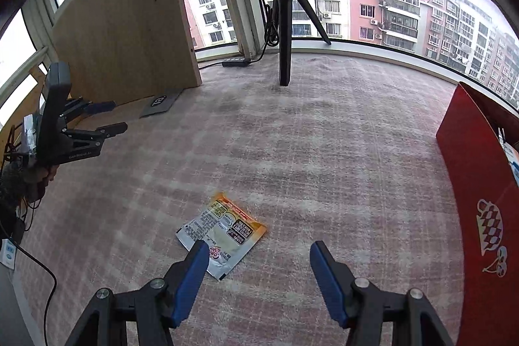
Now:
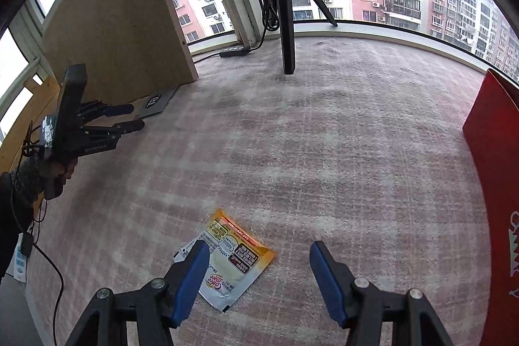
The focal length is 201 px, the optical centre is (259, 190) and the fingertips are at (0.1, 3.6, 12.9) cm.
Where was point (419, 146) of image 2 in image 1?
[393, 149]
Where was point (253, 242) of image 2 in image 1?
[248, 218]
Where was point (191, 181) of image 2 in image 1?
[195, 170]
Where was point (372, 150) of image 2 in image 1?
[350, 150]
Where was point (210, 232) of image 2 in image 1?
[211, 210]
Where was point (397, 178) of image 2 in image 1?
[372, 173]
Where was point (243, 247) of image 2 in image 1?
[239, 222]
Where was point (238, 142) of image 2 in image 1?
[238, 140]
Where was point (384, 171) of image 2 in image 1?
[360, 167]
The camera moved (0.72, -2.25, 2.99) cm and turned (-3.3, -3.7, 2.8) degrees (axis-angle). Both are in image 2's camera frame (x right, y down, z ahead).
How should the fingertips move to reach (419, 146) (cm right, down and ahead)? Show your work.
In image 1: (393, 149)
Lens distortion: significant, but it mostly cancels in the depth
With the camera's turn undone = (393, 149) rotated by (3.3, 3.7, -2.8) degrees = (412, 127)
Parallax in y = 127 - 146 = -19 px
Pixels from centre = 127 - 190 = -63 px
Depth = (focal length * move down - pixels from centre * move ahead) / parallax = (201 * (-2.25) - (-63) * 2.99) / (-19) = (-452.25 - (-188.37)) / (-19) = -263.88 / (-19) = 13.9 cm
Right of the camera ≈ 14.9 cm
Down from the camera ≈ -4.1 cm
From the fingertips = (right, down, depth) - fingertips = (14.9, -4.1, 13.9) - (0.1, 3.6, 12.9) = (14.8, -7.7, 1.0) cm
Is that point where the fingertips would close? no
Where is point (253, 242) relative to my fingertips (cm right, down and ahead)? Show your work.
In image 1: (248, 218)
Lens distortion: small
With the camera's turn undone = (248, 218) rotated by (3.3, 3.7, -2.8) degrees = (262, 206)
Parallax in y = 206 - 242 = -36 px
Pixels from centre = 206 - 190 = 16 px
Depth = (focal length * move down - pixels from centre * move ahead) / parallax = (201 * (-2.25) - 16 * 2.99) / (-36) = (-452.25 - 47.84) / (-36) = -500.09 / (-36) = 13.9 cm
Right of the camera = (x - centre x) * depth / focal length = (253 - 259) * 13.9 / 201 = -0.4 cm
Down from the camera = (y - centre y) * depth / focal length = (242 - 190) * 13.9 / 201 = 3.6 cm
From the fingertips = (right, down, depth) - fingertips = (-0.4, 3.6, 13.9) - (0.1, 3.6, 12.9) = (-0.5, 0.0, 1.0) cm
Is that point where the fingertips would close? maybe
